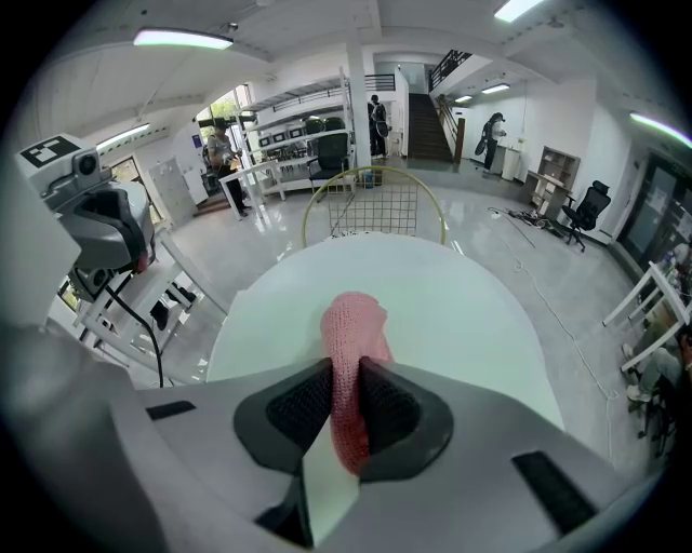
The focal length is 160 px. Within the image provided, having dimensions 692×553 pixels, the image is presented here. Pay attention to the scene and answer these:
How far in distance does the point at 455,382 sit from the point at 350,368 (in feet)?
0.200

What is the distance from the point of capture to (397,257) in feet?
0.975

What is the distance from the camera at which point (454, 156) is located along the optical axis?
3.356m

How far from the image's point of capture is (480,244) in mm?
1375

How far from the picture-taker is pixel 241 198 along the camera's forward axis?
7.775 feet

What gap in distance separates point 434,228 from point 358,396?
1.918 m

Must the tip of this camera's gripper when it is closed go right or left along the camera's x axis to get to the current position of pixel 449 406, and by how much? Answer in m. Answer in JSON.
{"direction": "right", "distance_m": 0.043}

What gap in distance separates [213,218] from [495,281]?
13.937 ft

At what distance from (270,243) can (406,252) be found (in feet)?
5.917

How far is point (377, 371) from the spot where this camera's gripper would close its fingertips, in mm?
34

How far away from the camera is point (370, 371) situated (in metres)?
0.086

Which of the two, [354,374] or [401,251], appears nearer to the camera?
[354,374]

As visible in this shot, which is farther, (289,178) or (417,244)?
(289,178)

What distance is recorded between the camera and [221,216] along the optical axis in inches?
109.66

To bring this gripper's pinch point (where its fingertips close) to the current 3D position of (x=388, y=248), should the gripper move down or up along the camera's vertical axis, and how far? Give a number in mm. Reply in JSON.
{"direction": "up", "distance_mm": 112}

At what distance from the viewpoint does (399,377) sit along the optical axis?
7.4 cm

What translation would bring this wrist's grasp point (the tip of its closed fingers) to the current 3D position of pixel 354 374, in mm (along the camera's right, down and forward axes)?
(11, 8, -11)

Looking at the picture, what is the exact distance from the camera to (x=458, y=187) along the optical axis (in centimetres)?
256.2

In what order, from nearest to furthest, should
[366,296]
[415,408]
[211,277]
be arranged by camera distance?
[415,408]
[366,296]
[211,277]

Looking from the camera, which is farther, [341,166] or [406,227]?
[341,166]

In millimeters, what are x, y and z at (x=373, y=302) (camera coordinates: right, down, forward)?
(20, 19, 123)

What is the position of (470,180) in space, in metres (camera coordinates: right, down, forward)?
(2.533, -2.005, 2.569)

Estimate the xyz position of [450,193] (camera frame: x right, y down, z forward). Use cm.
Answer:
(176.0, -144.8, 232.9)

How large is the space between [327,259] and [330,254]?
1.7 centimetres

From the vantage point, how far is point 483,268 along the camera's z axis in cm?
25.7

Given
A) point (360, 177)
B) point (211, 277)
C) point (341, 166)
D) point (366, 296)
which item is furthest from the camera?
point (360, 177)

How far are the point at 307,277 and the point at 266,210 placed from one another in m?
2.851
